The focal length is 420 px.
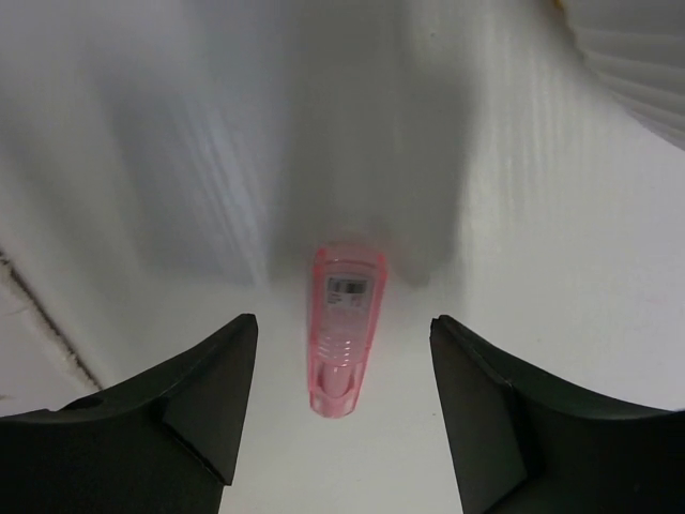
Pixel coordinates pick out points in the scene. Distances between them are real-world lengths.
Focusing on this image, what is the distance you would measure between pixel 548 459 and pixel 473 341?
0.050m

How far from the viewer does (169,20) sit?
0.117 m

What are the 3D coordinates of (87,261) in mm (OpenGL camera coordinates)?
(-99, 0, -157)

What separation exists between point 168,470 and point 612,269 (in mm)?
157

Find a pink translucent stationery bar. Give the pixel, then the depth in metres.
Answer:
[345,327], 0.156 metres

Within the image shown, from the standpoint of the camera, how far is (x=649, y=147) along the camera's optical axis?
0.435ft

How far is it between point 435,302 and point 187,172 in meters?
0.101

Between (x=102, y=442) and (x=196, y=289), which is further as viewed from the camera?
(x=196, y=289)

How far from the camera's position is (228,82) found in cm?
12.5

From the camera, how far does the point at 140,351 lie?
0.179 metres

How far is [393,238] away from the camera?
0.492 ft

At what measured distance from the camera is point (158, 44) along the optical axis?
12.0cm

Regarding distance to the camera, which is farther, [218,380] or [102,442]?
[218,380]

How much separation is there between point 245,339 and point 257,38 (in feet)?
0.293

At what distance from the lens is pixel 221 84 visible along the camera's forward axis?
0.411 ft

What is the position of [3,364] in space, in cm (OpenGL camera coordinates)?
(-15.1, -4.5, -18.1)

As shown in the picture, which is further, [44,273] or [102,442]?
[44,273]

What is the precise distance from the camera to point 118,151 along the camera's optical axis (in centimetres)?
13.6
